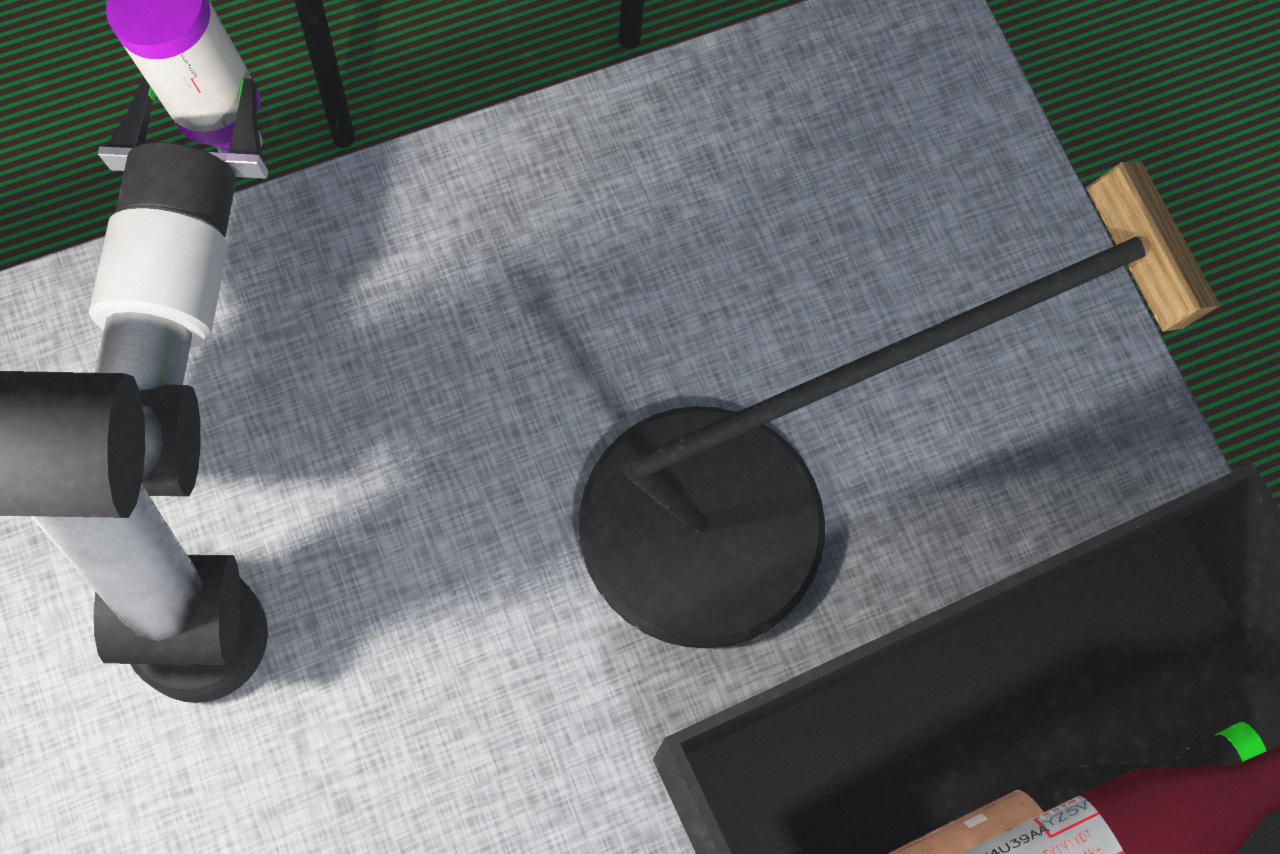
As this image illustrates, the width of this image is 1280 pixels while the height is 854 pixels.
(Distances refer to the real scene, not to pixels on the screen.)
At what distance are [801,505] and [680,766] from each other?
0.743 ft

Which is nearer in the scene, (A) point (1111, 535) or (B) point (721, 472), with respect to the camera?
(A) point (1111, 535)

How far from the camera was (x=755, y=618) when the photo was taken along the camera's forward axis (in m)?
1.078

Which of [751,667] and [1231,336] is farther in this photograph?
[1231,336]

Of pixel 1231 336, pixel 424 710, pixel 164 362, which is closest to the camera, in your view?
pixel 164 362

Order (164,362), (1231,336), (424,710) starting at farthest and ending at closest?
(1231,336), (424,710), (164,362)

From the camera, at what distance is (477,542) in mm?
1102

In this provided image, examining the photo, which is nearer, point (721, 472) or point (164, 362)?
point (164, 362)

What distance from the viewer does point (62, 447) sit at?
2.336 feet

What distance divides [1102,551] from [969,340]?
0.190 meters

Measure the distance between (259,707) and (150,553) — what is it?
0.244 m

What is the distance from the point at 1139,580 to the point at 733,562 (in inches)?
10.85

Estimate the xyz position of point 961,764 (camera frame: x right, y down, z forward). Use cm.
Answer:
(20.8, 21.8, 107.2)

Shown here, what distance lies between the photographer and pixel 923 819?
1060 mm

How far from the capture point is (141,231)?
96.9cm

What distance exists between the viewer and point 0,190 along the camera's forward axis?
1993mm

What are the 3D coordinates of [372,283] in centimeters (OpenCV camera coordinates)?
(-18.6, -10.0, 115.3)

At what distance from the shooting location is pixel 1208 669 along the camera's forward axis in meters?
1.099

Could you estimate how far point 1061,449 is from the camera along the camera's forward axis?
3.749 ft

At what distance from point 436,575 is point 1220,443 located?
121.0 cm

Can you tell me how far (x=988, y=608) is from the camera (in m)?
1.065

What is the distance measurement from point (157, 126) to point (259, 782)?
3.925 feet

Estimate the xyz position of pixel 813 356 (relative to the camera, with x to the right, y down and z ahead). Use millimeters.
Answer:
(121, -49, 1154)
